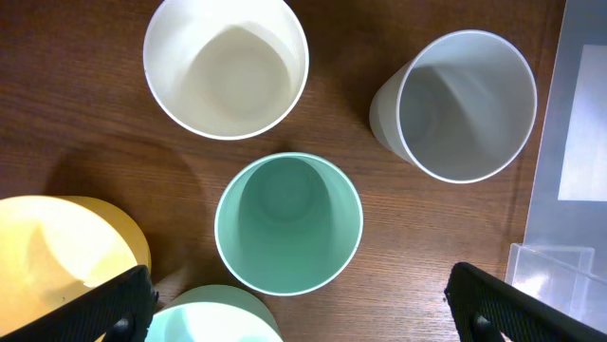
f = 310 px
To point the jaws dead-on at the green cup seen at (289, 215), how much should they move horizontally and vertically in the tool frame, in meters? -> left by 0.011 meters and down by 0.065 meters
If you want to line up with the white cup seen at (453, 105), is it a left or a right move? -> right
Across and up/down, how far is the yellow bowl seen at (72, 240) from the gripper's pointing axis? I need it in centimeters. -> left by 17.8 centimeters and down by 7.9 centimeters
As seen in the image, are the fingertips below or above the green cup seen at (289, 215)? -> below
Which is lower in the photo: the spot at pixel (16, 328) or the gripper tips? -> the spot at pixel (16, 328)
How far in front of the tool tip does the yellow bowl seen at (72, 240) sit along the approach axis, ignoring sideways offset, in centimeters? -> 11.6 centimeters
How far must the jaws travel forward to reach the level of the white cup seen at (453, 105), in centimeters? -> 14.9 centimeters
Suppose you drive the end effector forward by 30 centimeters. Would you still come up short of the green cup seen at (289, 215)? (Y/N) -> N
